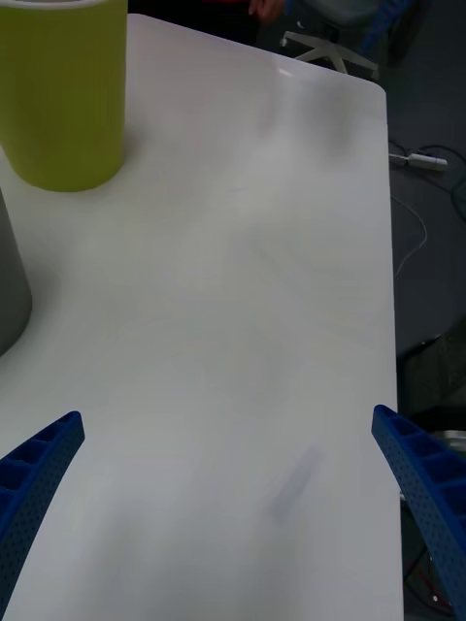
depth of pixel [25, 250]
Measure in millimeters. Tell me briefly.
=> About 474 millimetres.
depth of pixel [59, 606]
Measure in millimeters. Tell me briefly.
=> About 308 millimetres.
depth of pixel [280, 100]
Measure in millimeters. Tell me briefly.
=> About 740 millimetres.
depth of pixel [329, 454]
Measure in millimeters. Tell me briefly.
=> About 405 millimetres.
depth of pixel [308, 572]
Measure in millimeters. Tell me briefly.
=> About 348 millimetres.
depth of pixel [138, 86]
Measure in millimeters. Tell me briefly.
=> About 689 millimetres.
